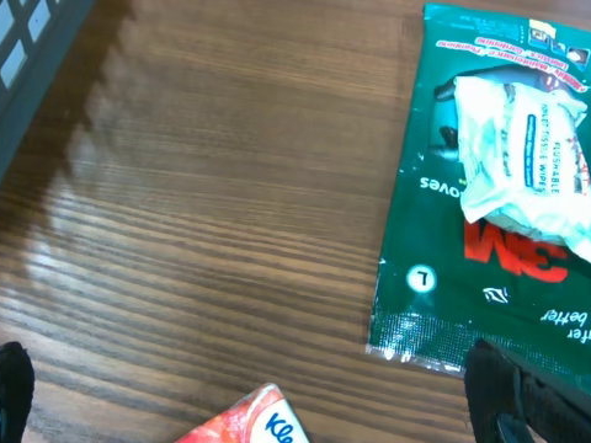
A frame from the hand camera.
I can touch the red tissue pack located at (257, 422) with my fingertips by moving 0.0 inches to the right, 3.3 inches down and 1.8 inches forward.
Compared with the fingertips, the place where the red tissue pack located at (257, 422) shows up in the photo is lower.
